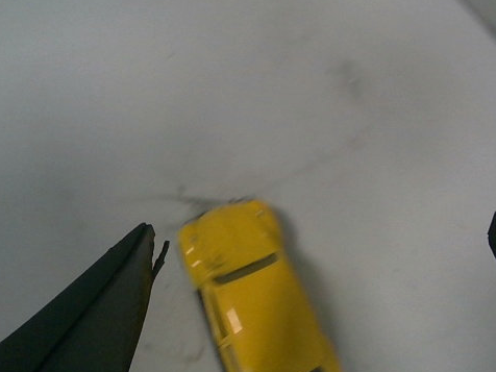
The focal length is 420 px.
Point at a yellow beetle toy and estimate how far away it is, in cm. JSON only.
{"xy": [250, 295], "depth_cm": 16.5}
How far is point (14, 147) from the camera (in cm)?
23.0
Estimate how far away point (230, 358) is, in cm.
15.8
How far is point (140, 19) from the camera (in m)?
0.293
